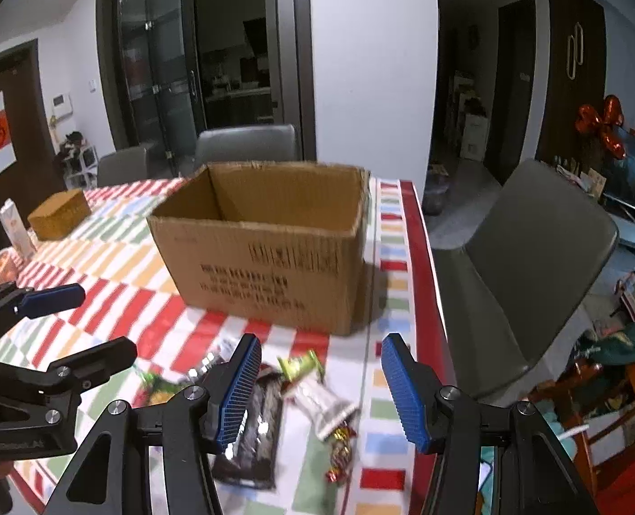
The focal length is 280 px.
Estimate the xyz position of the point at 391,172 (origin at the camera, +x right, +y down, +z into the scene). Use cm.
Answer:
(39.3, -45.7, 140.4)

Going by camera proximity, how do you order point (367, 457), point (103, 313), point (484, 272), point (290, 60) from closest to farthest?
point (367, 457) → point (103, 313) → point (484, 272) → point (290, 60)

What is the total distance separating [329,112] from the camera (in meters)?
1.26

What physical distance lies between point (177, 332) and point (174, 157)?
5.977 ft

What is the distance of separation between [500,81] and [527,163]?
9.362ft

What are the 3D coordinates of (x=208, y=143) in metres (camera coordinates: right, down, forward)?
(-0.362, -0.381, 0.818)

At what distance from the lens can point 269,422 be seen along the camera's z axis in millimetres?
224

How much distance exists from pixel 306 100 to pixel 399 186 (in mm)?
910

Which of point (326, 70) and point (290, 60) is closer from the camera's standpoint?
point (326, 70)

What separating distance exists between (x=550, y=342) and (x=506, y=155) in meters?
2.72

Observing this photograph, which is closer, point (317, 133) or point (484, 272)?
point (484, 272)

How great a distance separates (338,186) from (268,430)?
29.0 cm

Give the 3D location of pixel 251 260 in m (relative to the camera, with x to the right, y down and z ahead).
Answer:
(-0.063, 0.003, 0.259)

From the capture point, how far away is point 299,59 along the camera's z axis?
1.10m

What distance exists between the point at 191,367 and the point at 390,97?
4.414 ft

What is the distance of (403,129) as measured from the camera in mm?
1240

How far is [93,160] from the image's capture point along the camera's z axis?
63.92 inches

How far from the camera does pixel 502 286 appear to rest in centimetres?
61.2

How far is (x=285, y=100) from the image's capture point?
145.1 centimetres

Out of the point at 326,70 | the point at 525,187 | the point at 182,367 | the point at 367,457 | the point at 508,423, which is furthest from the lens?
the point at 326,70

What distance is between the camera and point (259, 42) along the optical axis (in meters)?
2.78

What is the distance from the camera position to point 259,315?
32.4 cm
